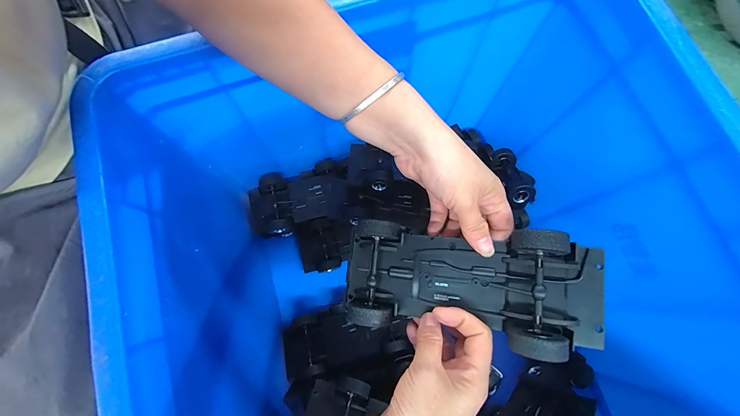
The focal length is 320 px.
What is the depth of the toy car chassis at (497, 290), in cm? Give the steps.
Edges: (346, 280), (603, 301)
Actual size ≈ 20.0 cm
Size in pixels = √((603 − 346)² + (301 − 280)²) = 258 px
Distance = focal length × actual size ÷ size in pixels = 320 × 20.0 ÷ 258 = 24.8 cm
